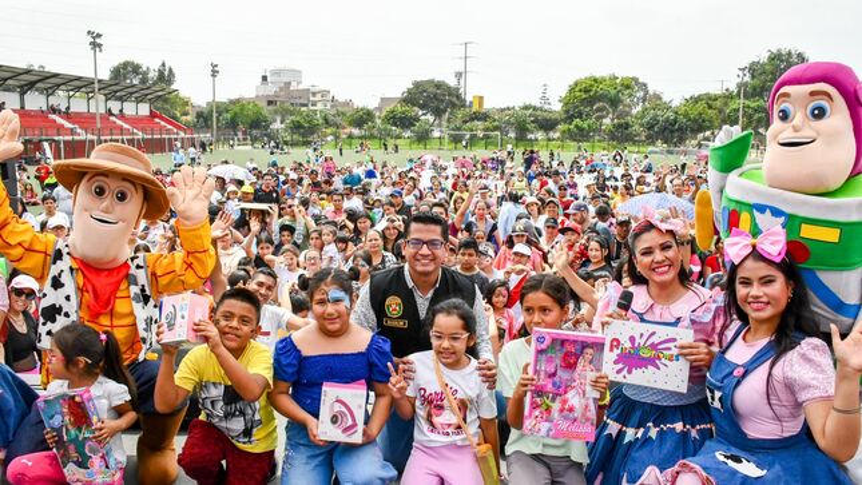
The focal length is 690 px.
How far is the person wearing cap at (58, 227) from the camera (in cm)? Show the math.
Edge pixels: (58, 212), (58, 239)
True size ≈ 32.6 cm
Size in the image = 239 - 212 = 27 px
Distance = focal length × true size / size in the image = 690 × 32.6 / 27 = 833.1 cm
